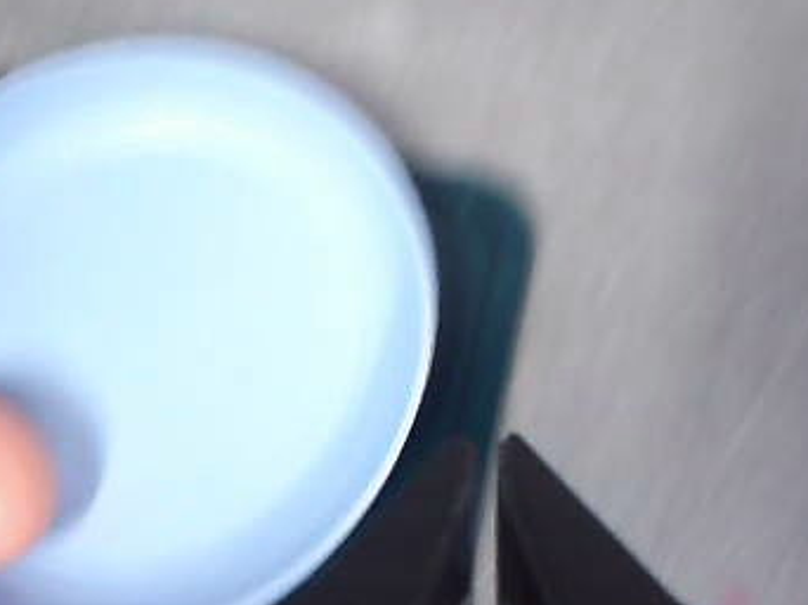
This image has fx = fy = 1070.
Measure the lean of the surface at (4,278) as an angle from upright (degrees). 84
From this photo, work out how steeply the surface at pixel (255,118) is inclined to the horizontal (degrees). 43
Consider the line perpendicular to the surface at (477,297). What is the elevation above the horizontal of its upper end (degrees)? 83
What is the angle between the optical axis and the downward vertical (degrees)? 19
